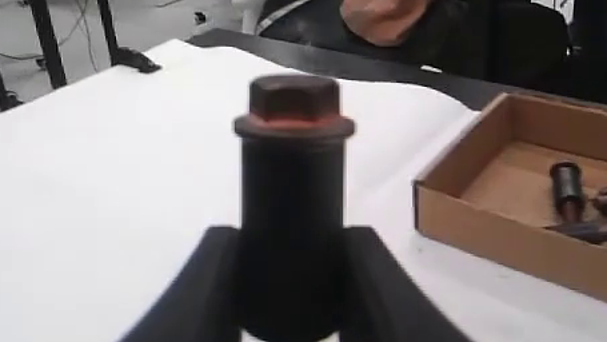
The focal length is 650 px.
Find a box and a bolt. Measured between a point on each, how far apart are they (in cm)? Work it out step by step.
Box: at (530, 250), depth ≈ 38.0 cm
Bolt: at (292, 107), depth ≈ 11.0 cm
Offset across the image ≈ 16.5 cm
Depth offset = 38.0 - 11.0 = 27.0 cm
Total distance = √(offset across the image² + depth offset²) = √(16.5² + 27.0²) = 31.6 cm
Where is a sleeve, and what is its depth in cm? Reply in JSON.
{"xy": [290, 229], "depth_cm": 10.6}
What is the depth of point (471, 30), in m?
1.486
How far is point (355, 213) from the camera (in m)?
0.459
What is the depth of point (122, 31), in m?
3.245
